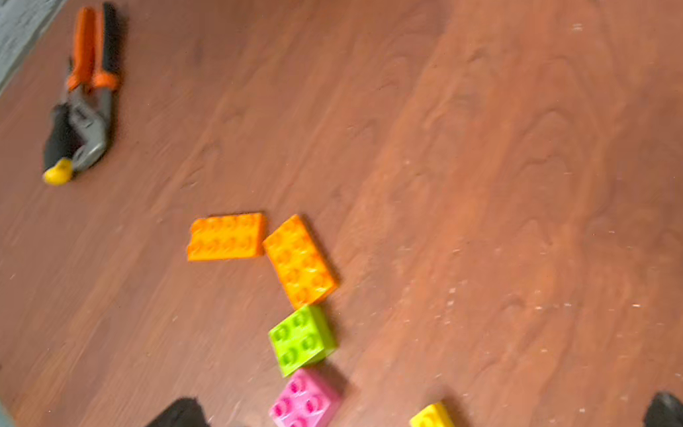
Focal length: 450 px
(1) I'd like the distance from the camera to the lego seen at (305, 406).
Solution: The lego seen at (305, 406) sits 30.8 centimetres from the camera.
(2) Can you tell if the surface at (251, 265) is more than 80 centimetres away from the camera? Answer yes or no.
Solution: no
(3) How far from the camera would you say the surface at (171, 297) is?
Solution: The depth of the surface at (171, 297) is 41.3 centimetres.
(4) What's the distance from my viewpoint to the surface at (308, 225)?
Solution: From the lens, the surface at (308, 225) is about 36.6 centimetres away.
